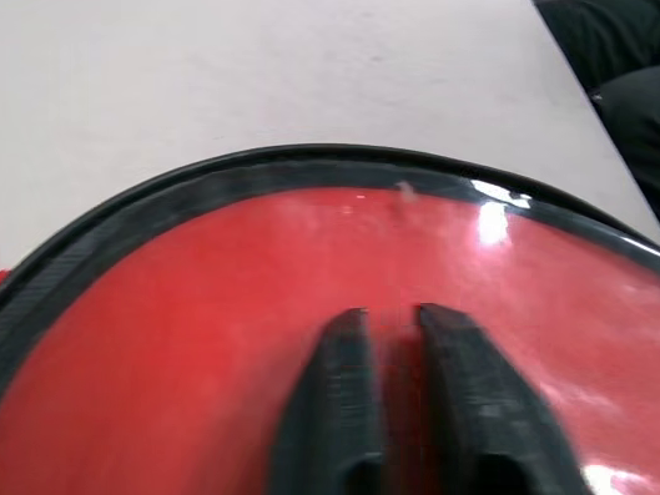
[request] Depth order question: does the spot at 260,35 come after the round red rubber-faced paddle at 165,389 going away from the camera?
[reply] yep
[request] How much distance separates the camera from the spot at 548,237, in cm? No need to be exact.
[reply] 14 centimeters
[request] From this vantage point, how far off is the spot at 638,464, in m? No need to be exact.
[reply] 0.10 meters
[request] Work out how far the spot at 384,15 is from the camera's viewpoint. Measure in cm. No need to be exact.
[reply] 25 centimeters
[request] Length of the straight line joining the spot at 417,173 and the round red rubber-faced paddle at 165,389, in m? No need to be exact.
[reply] 0.09 meters
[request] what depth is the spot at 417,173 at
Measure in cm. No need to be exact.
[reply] 15 centimeters
